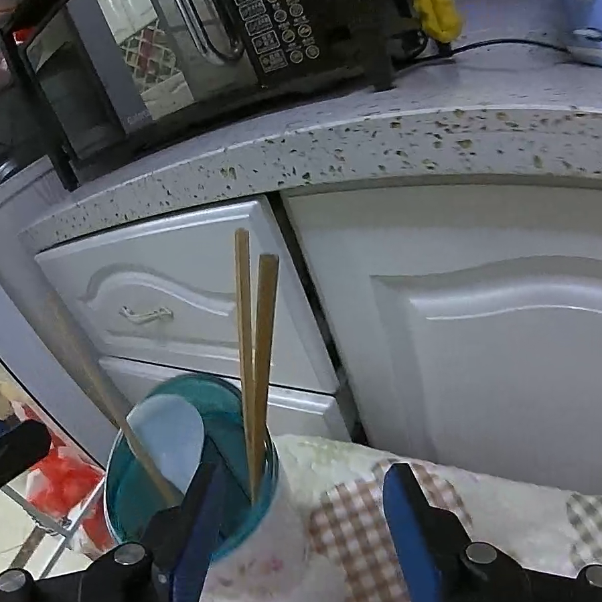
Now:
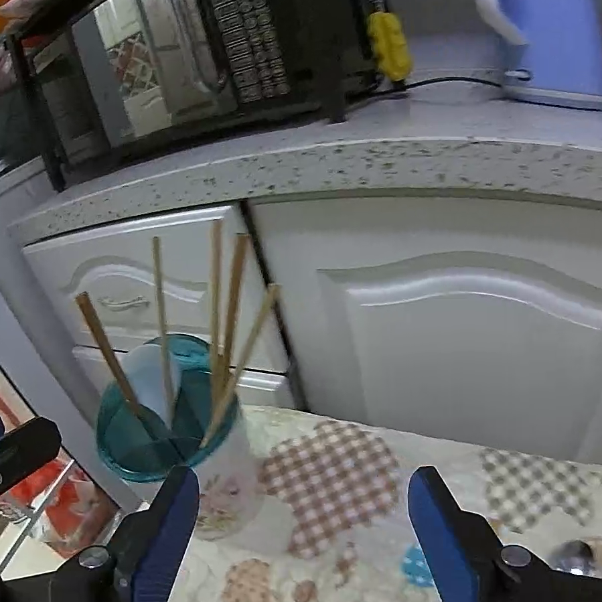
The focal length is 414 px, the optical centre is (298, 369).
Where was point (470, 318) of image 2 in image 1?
[559, 336]
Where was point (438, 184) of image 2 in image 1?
[532, 169]
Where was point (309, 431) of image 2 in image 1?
[365, 473]
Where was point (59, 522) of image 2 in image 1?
[97, 536]
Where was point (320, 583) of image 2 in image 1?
out of view
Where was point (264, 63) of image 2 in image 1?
[286, 22]
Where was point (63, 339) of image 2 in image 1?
[88, 348]
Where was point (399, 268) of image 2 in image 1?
[475, 276]
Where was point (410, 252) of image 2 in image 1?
[490, 256]
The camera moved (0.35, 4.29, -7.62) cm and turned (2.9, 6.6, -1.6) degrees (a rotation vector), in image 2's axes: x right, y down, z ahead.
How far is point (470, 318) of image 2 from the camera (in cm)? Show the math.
Match in image 1: (559, 336)
Lens distortion: too large to triangulate
Depth ≈ 36.7 cm
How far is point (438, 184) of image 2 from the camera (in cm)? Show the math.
Match in image 1: (532, 169)
Lens distortion: too large to triangulate
Depth ≈ 27.4 cm
